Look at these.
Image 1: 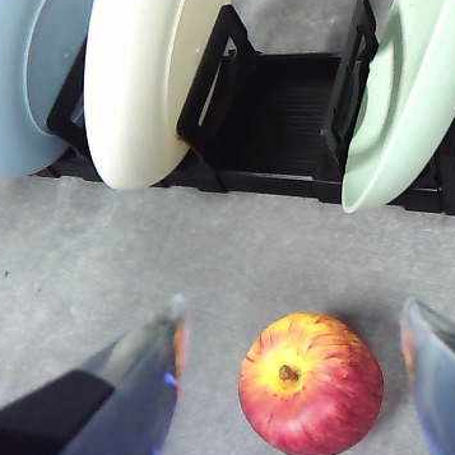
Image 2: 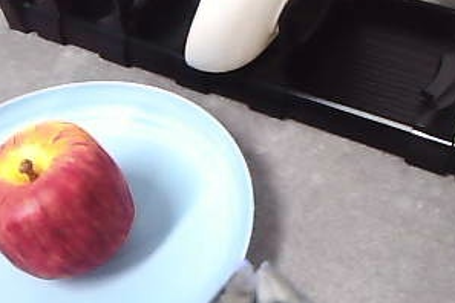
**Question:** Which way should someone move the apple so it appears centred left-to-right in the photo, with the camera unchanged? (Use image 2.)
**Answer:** right

